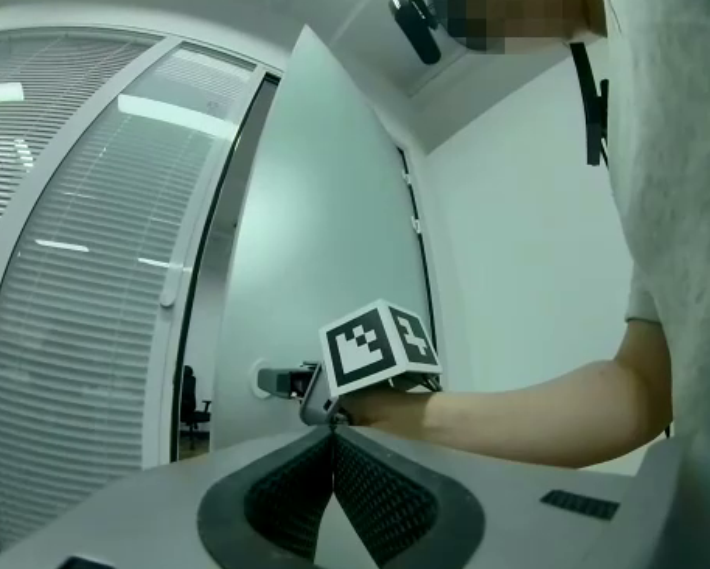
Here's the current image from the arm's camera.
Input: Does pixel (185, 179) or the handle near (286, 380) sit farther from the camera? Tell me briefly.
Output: I'd go with pixel (185, 179).
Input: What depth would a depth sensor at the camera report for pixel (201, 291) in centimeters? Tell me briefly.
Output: Estimated at 347.7 centimeters.
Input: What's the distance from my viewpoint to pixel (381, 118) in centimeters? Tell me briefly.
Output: About 131.2 centimeters from the camera.
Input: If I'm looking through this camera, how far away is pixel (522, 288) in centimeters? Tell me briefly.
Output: I'd estimate 89.4 centimeters.
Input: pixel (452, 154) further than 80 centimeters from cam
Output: Yes
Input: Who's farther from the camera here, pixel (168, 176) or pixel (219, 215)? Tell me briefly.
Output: Pixel (219, 215).
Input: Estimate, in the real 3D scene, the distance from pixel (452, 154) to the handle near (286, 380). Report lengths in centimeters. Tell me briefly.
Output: Roughly 160.9 centimeters.
